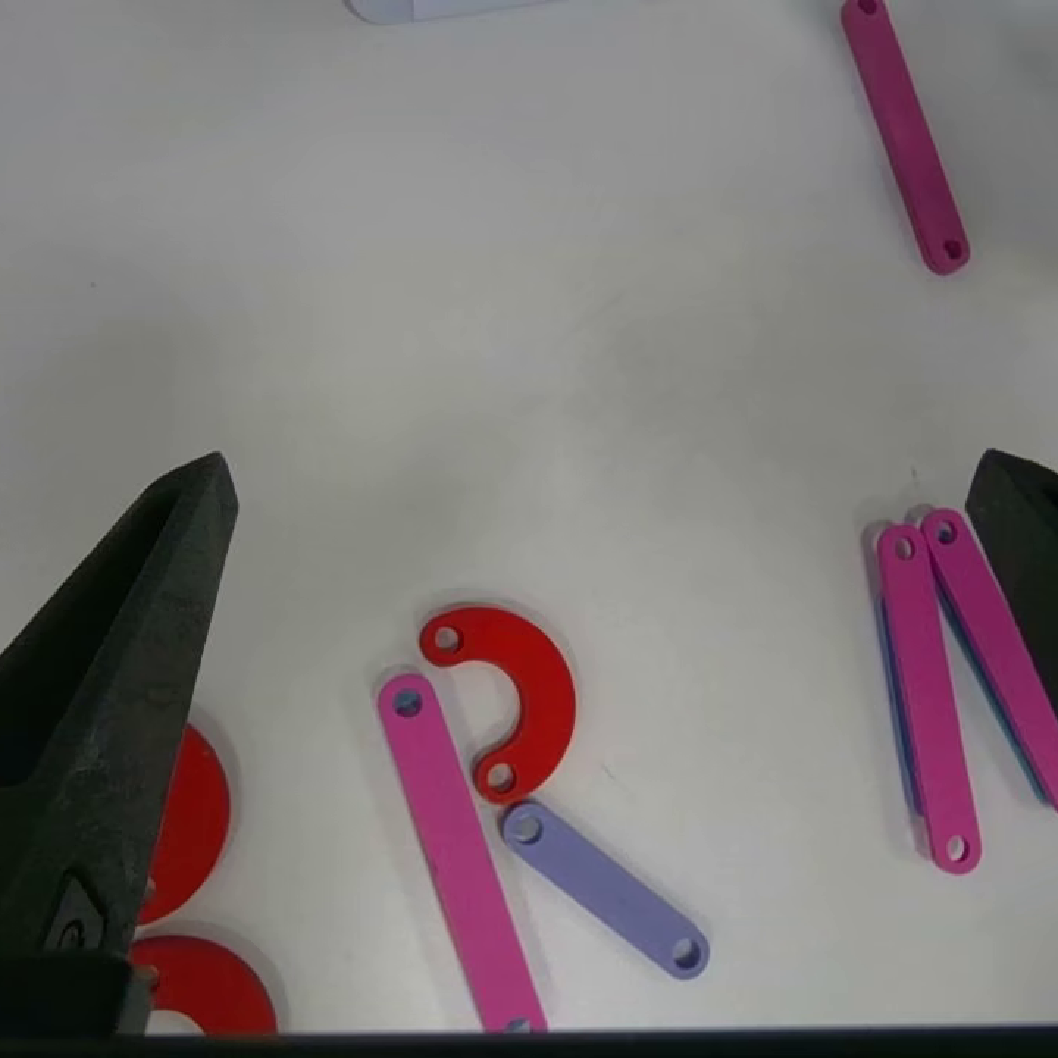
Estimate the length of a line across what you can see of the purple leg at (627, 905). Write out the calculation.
True span ~ 8.9 cm
Opposite edges: (506, 810), (704, 966)
Apparent span = sqrt((704 - 506)**2 + (966 - 810)**2) = 252 px
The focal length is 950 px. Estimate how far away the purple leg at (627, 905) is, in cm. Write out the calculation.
Depth = focal length * true span / apparent span = 950 * 8.9 / 252 = 33.6 cm
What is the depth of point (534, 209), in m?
0.371
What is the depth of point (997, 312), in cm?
40.4
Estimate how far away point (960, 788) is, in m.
0.352
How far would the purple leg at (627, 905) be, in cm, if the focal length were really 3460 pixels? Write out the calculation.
Depth = focal length * true span / apparent span = 3460 * 8.9 / 252 = 122.2 cm
